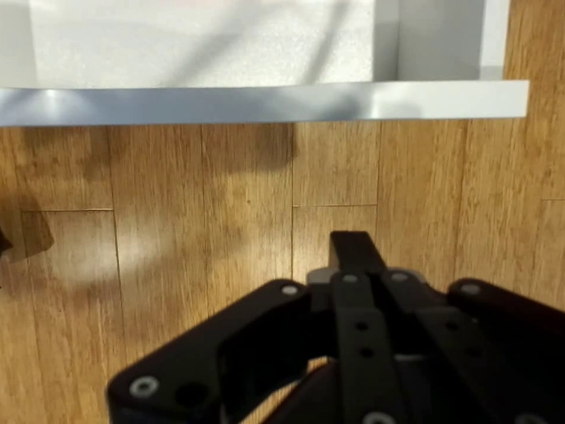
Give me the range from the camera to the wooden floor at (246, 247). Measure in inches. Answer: 27.2 in
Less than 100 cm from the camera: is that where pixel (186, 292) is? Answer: yes
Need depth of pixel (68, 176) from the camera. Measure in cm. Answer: 64.4 cm
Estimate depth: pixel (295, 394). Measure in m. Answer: 0.087 m
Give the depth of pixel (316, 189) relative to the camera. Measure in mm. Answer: 679 mm
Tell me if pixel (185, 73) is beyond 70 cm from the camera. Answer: no
